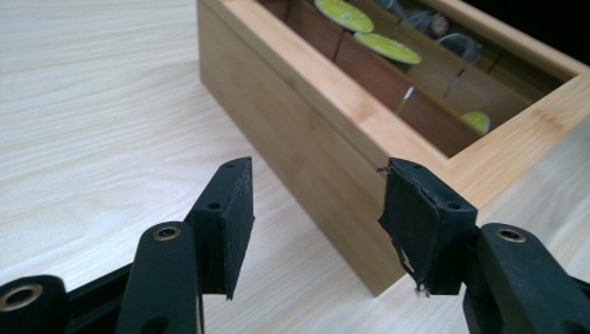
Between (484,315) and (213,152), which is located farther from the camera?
(213,152)

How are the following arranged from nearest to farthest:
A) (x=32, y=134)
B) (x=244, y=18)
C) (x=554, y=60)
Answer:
(x=244, y=18), (x=32, y=134), (x=554, y=60)

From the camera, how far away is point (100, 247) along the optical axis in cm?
16.7

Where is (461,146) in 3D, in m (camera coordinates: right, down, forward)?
(0.102, -0.012, 0.184)

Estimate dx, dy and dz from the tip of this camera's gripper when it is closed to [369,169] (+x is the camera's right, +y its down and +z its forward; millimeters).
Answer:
(25, -7, 29)

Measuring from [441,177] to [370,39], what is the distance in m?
0.141

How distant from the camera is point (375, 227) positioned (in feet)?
0.505

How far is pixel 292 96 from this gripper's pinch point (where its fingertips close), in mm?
75

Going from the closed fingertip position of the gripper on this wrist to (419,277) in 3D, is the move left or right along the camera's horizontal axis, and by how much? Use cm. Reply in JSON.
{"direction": "right", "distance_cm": 2.3}

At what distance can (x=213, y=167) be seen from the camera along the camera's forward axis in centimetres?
21.6

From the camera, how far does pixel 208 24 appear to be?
0.223m

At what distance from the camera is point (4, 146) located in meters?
0.195

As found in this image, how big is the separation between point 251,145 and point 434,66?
0.164 meters

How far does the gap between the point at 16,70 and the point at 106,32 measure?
8.8cm

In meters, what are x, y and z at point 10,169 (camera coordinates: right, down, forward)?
(-0.177, 0.001, 0.186)

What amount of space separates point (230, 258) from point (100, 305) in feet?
0.093

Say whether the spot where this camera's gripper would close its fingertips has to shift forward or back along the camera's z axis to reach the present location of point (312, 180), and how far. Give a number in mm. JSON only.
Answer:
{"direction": "forward", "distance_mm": 72}

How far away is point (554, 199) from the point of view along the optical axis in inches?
10.28

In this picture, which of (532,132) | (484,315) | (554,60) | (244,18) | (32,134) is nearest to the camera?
(484,315)

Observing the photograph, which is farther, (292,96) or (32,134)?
(32,134)

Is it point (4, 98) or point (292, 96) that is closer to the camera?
point (292, 96)

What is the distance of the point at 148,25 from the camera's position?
321 mm

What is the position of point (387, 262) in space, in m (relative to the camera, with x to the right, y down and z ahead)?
(0.048, 0.049, 0.156)

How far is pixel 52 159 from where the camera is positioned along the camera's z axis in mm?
196

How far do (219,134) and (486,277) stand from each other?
0.685 feet

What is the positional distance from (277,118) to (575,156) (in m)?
0.322

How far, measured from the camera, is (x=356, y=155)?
0.146m
